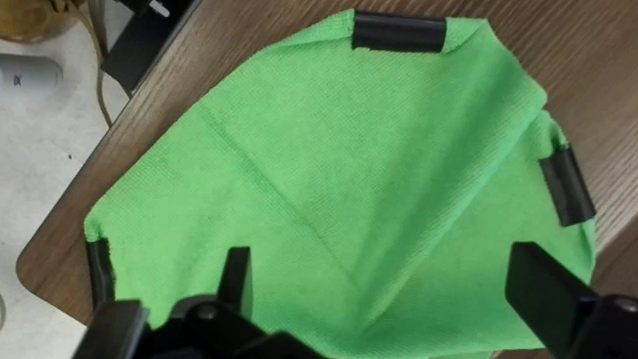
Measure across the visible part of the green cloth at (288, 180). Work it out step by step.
Physical size ≈ 24.6 cm
Endpoints: (129, 170), (551, 199)
Size in pixels = sqrt((551 - 129)^2 + (199 - 170)^2) = 423 px
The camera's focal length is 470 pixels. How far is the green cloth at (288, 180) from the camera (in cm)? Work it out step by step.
Depth = focal length * physical size / size in pixels = 470 * 24.6 / 423 = 27.3 cm
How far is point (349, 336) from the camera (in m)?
0.28
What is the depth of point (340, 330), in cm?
28.1
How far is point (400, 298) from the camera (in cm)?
28.1
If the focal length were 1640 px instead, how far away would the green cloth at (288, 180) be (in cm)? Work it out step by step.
Depth = focal length * physical size / size in pixels = 1640 * 24.6 / 423 = 95.4 cm
